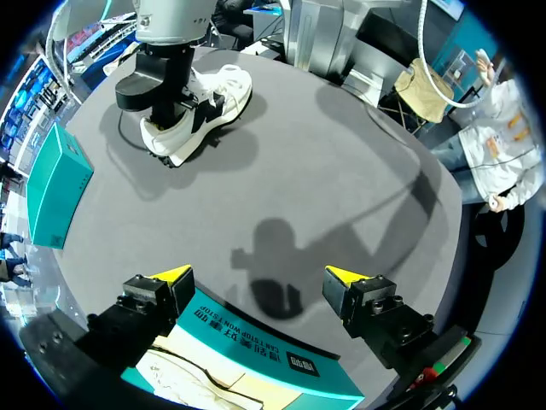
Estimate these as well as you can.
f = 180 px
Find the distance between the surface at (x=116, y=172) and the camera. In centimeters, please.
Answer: 33.8 centimeters
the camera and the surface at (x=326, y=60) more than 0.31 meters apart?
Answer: yes
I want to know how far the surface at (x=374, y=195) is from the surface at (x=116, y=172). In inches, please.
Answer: 24.3 inches
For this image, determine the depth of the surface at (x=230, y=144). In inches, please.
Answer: 14.1 inches
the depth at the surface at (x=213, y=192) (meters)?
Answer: 0.331 meters
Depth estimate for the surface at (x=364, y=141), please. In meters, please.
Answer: 0.370 meters
